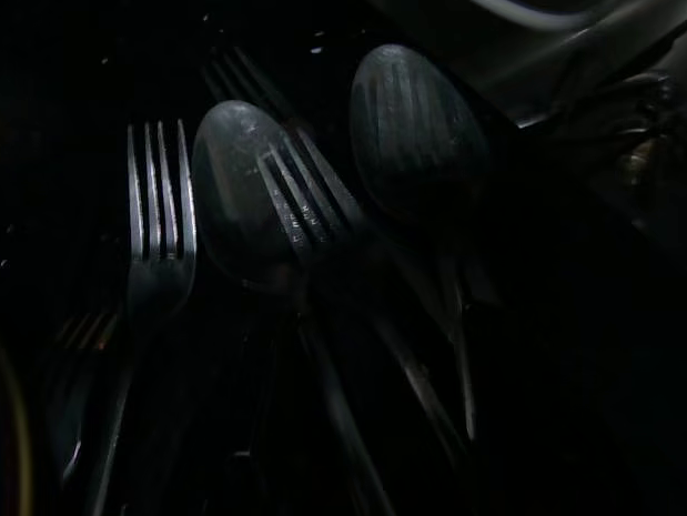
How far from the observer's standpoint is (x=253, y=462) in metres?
0.065

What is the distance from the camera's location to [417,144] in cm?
12.9

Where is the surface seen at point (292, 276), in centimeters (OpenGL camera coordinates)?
(-1.4, -0.5, -12.5)

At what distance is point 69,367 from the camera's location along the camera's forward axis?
149mm

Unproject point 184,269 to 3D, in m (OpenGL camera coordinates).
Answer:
(-0.048, -0.003, -0.140)

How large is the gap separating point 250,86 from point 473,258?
11.8 centimetres

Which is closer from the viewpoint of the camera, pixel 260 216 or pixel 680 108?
pixel 260 216

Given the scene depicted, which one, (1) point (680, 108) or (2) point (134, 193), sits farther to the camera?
(1) point (680, 108)

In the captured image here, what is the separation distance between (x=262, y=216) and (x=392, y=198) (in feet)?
0.122

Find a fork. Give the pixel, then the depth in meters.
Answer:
(153, 232), 0.147 meters

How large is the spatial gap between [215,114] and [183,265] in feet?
0.163

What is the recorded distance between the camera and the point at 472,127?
0.133 metres

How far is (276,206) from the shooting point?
0.129 m

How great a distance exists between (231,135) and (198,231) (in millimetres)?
31

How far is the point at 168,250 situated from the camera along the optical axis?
5.60 inches

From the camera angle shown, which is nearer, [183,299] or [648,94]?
[183,299]

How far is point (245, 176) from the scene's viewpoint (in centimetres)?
13.4

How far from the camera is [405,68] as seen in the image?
0.137 m
